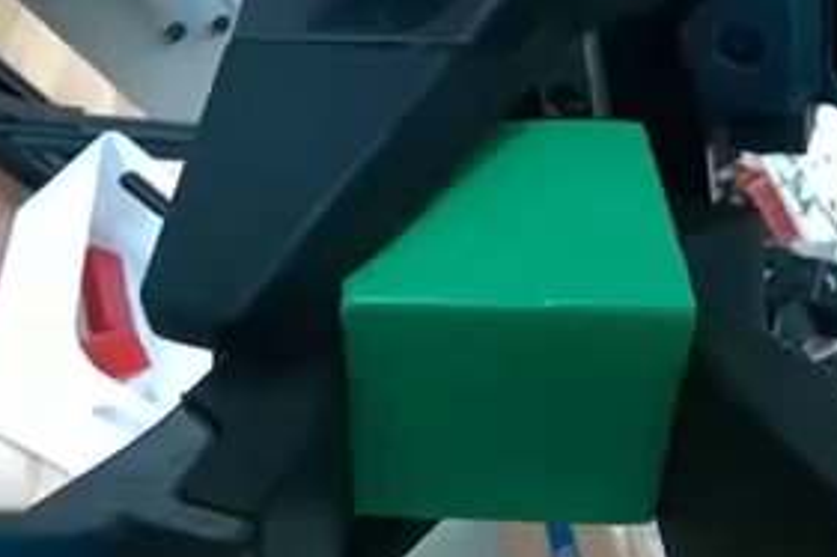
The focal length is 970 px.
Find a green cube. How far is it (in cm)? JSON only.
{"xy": [516, 314], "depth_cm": 8.3}
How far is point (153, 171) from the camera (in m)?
0.67
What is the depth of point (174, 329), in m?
0.09
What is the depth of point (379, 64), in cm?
9.7
